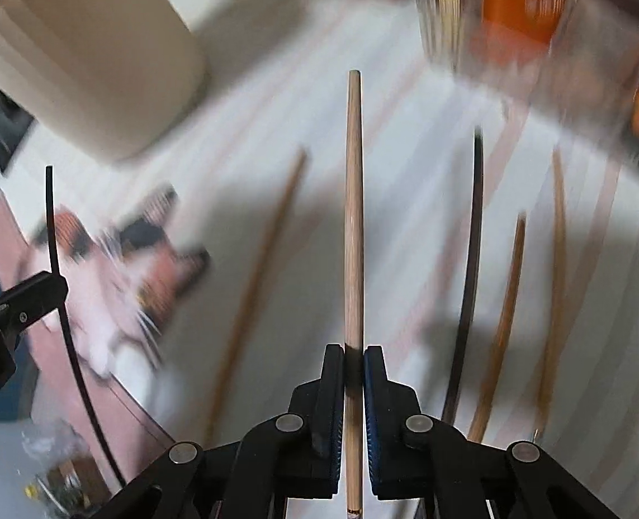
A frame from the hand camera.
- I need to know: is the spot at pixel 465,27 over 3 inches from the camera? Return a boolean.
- True
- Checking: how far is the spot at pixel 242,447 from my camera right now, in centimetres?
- It's 6.5 centimetres away.
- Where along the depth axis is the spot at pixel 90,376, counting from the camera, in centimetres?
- Maybe 25.0 centimetres.
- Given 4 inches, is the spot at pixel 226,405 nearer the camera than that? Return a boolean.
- False
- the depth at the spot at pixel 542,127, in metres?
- Depth: 0.200 metres.
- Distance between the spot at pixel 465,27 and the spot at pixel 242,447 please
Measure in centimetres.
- My estimate is 26.3 centimetres.
